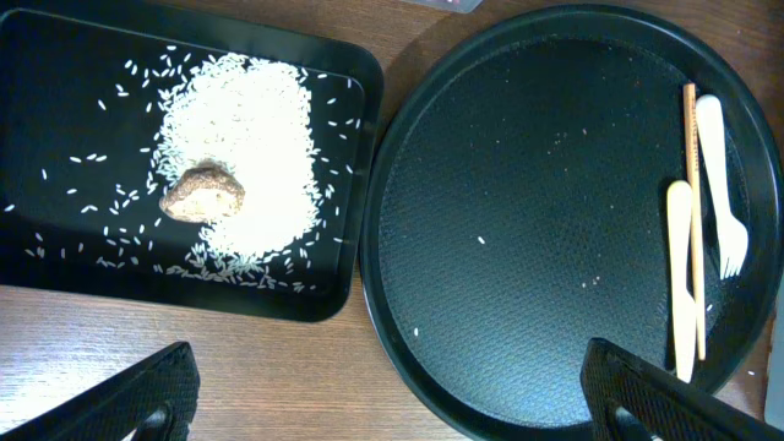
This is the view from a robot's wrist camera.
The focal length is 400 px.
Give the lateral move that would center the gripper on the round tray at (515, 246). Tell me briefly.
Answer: From here, 3.9 inches to the right.
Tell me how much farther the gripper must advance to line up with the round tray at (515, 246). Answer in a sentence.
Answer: I'd say 8.4 inches.
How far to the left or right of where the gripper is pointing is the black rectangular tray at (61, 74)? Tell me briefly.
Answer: About 9.0 inches to the left, I think.
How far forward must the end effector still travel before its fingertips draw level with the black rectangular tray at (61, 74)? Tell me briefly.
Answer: 8.6 inches from the fingertips.
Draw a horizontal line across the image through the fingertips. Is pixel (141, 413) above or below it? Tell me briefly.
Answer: In the image, pixel (141, 413) is below the fingertips.
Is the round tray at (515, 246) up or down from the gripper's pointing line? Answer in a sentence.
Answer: Move the gripper down.
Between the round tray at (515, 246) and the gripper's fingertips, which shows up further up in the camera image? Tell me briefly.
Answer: In the camera image, the round tray at (515, 246) appears further up.
